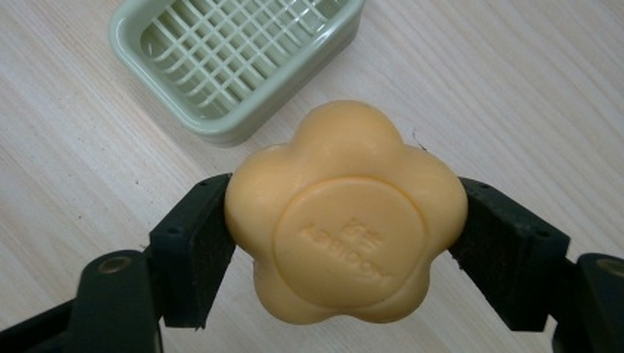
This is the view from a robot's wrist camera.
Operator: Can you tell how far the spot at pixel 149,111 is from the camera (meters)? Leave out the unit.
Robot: 0.190
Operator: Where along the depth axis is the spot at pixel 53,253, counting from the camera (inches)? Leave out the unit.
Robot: 7.3
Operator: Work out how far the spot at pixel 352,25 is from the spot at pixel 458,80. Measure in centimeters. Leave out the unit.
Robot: 7.6
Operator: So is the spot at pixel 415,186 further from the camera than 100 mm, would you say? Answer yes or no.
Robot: No
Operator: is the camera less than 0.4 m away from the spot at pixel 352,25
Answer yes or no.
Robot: Yes
